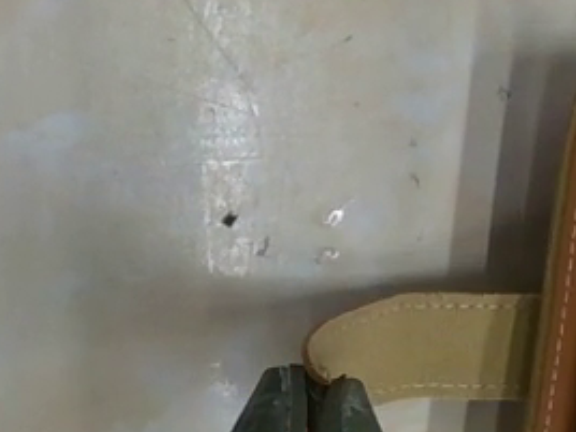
How far off is the surface at (69, 297) from whoever took this picture? A rough figure will do.
14 cm

What depth would a depth sensor at the camera report for the surface at (420, 226)? A rough figure will do.
17 cm

the depth at the surface at (385, 390)? A rough figure will do.
17 cm

Tell me if the surface at (486, 175) is beyond 9 cm from the camera.
Yes

How far from the camera would you say the surface at (211, 196) is? A rough figure will do.
15 cm

Compute the norm of the vector from the surface at (375, 228) to the surface at (385, 390). A rough figure will do.
3 cm

Give me the direct distance from the surface at (301, 274) to the surface at (211, 196). A rough figure will do.
2 cm

If I'm looking through this camera, how far away is the surface at (375, 228)? A rough figure will do.
16 cm

